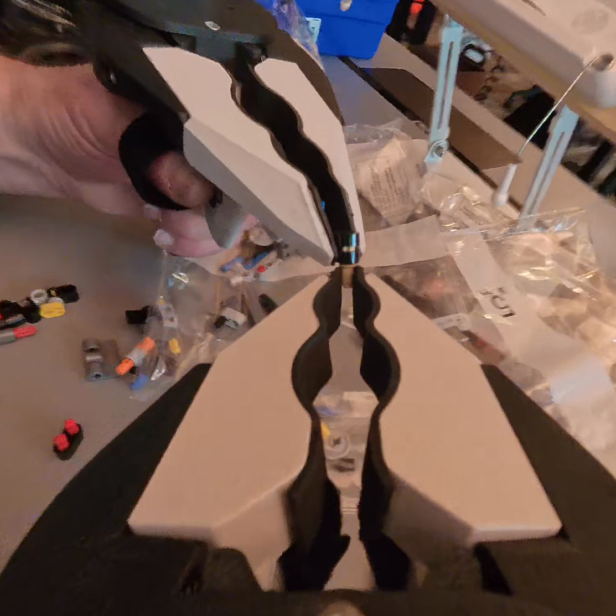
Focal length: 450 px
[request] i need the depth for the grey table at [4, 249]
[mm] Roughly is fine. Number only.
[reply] 293
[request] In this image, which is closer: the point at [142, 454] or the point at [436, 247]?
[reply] point at [142, 454]
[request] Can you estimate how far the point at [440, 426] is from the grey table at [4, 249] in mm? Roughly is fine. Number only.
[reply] 304
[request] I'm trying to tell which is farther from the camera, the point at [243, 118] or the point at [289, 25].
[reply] point at [289, 25]
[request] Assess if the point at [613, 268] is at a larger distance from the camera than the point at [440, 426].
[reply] Yes.
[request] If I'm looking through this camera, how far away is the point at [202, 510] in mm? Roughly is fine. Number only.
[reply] 66
